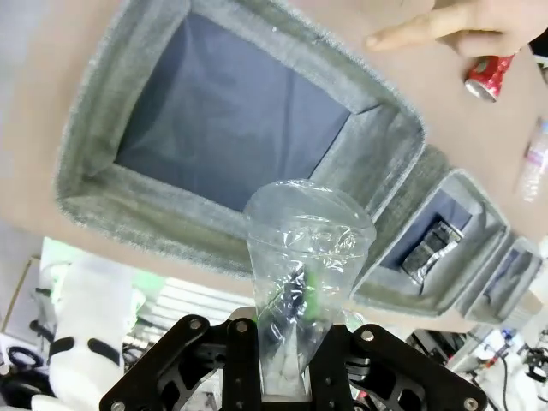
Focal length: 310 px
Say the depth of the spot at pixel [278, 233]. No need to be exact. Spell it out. eleven centimetres
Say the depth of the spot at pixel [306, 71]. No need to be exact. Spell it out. twenty-nine centimetres
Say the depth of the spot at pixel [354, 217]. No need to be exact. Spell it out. twelve centimetres
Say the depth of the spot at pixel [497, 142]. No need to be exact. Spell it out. forty-three centimetres
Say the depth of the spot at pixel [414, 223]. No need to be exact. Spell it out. forty-five centimetres
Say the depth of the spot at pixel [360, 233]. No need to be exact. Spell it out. eleven centimetres
